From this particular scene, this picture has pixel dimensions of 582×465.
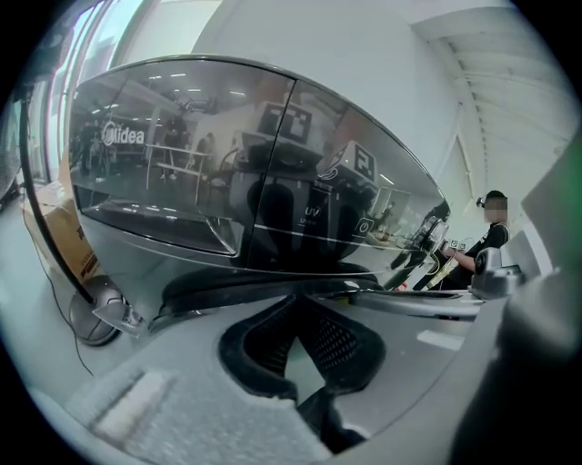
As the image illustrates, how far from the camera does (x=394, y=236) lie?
131 millimetres

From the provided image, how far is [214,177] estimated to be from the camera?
0.07 metres

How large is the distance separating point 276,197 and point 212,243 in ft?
0.19

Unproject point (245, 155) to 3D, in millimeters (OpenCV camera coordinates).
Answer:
(-25, -40, 67)

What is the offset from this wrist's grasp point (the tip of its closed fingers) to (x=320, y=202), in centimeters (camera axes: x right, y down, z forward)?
(1.1, -7.1, -2.0)

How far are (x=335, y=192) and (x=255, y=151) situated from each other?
0.06 m

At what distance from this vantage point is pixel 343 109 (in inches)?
2.41

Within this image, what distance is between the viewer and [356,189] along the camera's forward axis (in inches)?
3.54

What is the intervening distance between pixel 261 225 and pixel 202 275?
3.45 inches

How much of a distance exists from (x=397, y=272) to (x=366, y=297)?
164mm

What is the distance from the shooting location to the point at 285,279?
12.9cm

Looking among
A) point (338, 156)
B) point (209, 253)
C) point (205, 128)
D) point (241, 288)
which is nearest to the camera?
point (205, 128)

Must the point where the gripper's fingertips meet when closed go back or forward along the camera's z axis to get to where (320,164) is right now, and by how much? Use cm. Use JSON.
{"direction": "back", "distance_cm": 3.3}

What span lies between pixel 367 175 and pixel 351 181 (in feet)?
0.05

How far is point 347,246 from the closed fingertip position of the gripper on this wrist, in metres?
0.06

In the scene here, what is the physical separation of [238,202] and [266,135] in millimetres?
42

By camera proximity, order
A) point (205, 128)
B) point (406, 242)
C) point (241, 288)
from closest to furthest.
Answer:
point (205, 128)
point (241, 288)
point (406, 242)

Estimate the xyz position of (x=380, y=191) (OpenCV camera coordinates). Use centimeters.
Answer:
(6.9, -3.0, 9.5)

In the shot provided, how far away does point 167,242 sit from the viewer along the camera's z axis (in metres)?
0.09

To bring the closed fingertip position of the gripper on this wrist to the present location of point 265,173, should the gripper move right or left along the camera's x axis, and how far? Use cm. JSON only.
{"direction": "left", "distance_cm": 2.3}

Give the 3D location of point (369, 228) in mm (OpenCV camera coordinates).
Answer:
(69, -1, 113)

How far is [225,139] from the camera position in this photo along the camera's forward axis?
60 millimetres

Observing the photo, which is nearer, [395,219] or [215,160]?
[215,160]

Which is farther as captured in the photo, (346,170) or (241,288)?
(241,288)

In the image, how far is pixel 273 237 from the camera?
0.10 meters

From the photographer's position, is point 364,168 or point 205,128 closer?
point 205,128

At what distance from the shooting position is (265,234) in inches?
3.75
